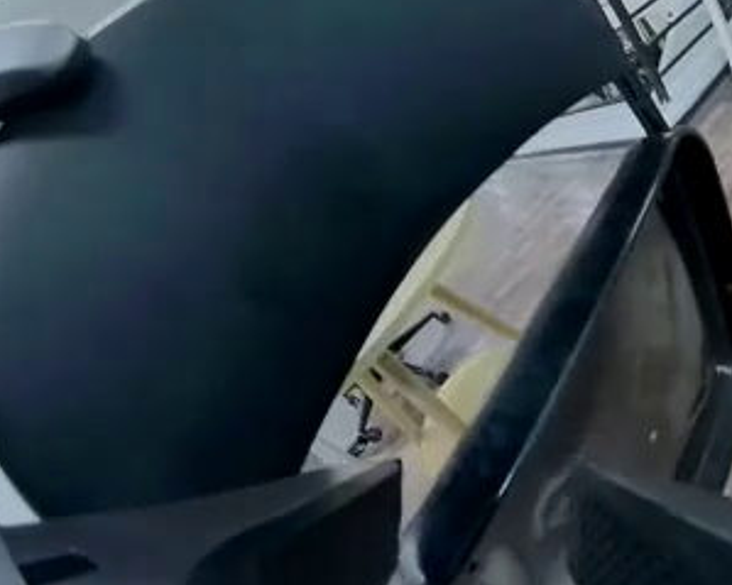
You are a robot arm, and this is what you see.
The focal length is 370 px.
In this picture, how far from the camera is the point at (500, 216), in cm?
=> Roughly 213.3cm from the viewpoint.
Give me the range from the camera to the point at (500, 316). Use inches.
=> 57.0in.
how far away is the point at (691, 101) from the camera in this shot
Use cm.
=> About 120.3cm.
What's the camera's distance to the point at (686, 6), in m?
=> Looks like 1.279m.
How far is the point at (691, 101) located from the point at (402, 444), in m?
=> Roughly 2.123m.
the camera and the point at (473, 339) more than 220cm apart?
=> No
